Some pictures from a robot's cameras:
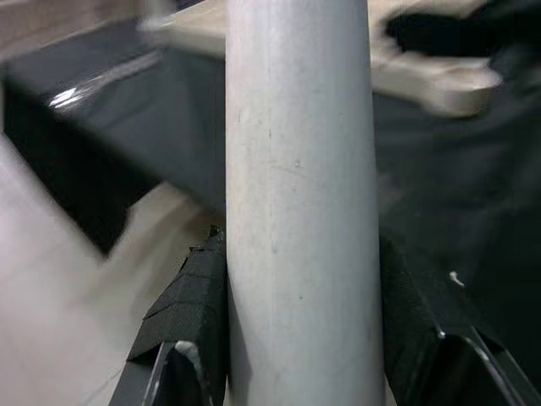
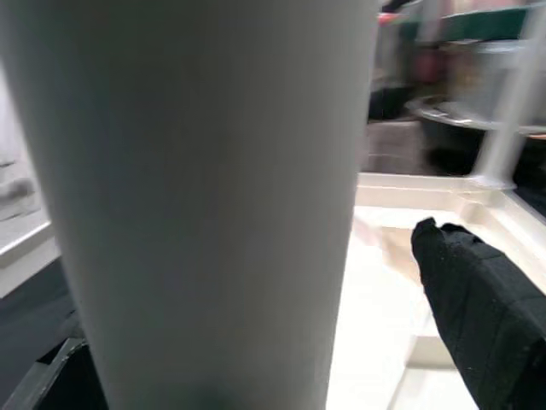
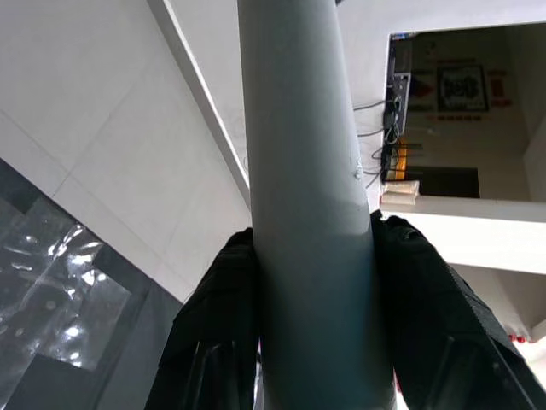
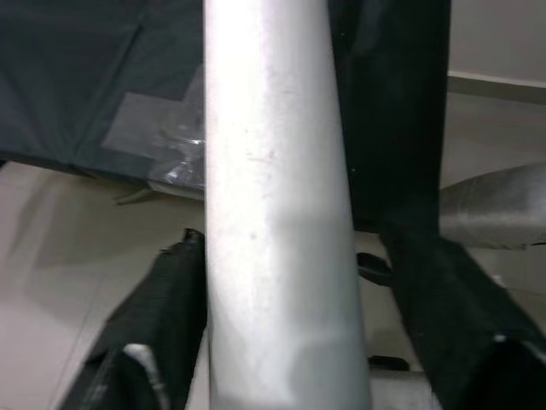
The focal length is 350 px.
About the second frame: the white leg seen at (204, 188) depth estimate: 1.8 in
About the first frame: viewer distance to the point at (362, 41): 3.3 in
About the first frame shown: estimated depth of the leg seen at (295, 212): 2.9 in
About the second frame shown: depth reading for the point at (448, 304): 3.2 in
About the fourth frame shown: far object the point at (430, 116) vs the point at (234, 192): The point at (430, 116)
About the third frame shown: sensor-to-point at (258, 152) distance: 3.4 in
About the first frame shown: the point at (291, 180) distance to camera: 2.9 in
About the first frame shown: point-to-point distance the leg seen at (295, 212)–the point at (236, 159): 0.8 in
